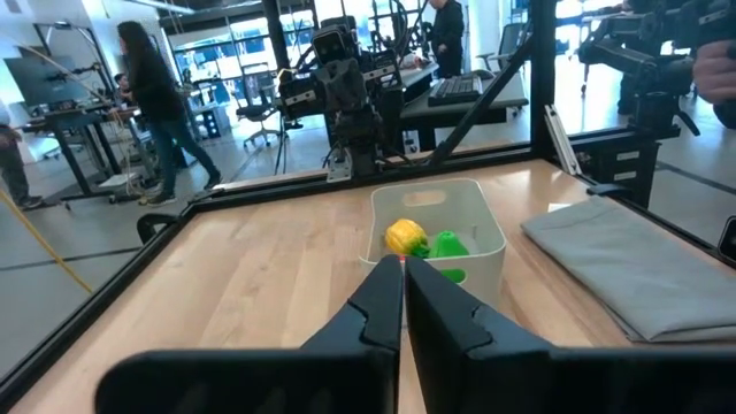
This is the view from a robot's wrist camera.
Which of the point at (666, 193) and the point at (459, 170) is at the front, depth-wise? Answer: the point at (459, 170)
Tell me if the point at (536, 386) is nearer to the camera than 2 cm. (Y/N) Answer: N
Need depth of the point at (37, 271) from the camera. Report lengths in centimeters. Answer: 254.1 cm
